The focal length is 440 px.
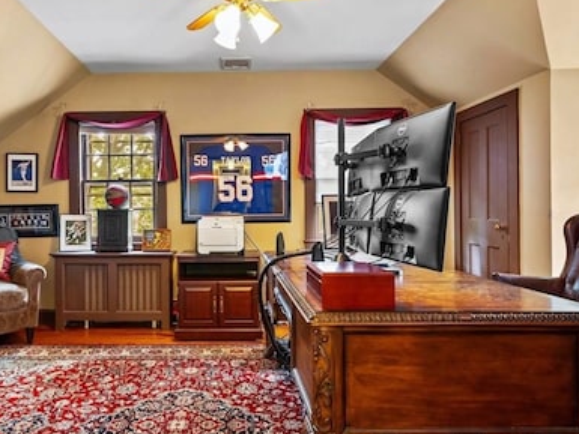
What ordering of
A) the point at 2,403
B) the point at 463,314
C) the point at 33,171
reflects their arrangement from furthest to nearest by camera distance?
the point at 33,171 → the point at 2,403 → the point at 463,314

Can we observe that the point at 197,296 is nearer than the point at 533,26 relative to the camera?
No

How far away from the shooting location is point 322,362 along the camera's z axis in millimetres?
1119

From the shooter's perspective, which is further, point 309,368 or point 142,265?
point 142,265

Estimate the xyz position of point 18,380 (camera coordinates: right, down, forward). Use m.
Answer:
(-1.72, 1.04, 2.61)

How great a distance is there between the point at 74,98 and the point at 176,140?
3.61 ft

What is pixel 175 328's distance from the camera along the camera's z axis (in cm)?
385

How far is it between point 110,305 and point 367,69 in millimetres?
3365

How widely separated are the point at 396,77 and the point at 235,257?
92.7 inches

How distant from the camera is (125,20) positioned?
123 inches

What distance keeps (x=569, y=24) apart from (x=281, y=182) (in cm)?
248

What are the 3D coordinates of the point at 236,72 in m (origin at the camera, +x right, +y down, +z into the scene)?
(-0.54, -1.44, 4.38)

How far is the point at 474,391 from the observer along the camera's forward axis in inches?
46.1

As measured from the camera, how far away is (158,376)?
110 inches

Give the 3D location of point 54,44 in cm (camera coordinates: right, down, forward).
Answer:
(-192, -142, 341)

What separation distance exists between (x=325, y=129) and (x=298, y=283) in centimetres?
324

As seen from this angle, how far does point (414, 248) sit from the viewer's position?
127cm

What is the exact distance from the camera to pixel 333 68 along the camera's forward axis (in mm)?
4460

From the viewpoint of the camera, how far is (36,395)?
241cm

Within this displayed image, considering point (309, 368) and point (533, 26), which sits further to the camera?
point (533, 26)

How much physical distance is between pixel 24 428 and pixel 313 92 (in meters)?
3.70

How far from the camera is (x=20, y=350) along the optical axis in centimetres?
319

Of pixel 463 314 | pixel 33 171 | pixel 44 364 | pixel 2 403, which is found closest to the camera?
pixel 463 314
